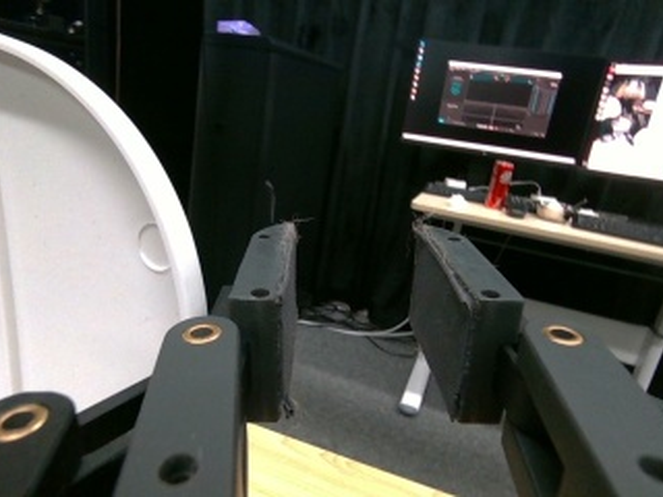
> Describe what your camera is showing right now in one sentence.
Two dark gripper fingers are held open in front of a room with a large white curved object on the left, black curtains behind, and a desk with screens and a red can on the right.
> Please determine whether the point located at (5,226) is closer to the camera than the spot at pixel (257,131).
yes
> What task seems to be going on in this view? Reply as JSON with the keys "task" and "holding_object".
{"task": "unclear; the gripper is open and not handling anything", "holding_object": false}
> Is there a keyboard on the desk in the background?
Yes, there is a keyboard on the desk.
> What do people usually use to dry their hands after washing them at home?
A towel
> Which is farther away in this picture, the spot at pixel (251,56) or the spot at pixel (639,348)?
spot at pixel (639,348)
